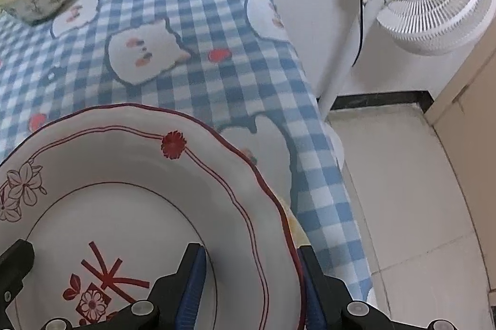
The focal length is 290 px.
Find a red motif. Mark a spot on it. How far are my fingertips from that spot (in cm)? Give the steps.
Where the fingertips would meet: pixel (251, 259), depth ≈ 12.9 cm
Red motif: pixel (173, 143), depth ≈ 12.7 cm
Forward = object depth − fingertip depth = 12.7 − 12.9 = -0.2 cm
Right of the fingertips ≈ -3.5 cm
Down from the fingertips ≈ -5.2 cm
Total distance = √(forward² + right² + down²) = √((-0.2)² + (-3.5)² + (-5.2)²) = 6.3 cm
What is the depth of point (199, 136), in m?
0.124
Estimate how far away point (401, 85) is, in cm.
103.2
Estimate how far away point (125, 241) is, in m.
0.129
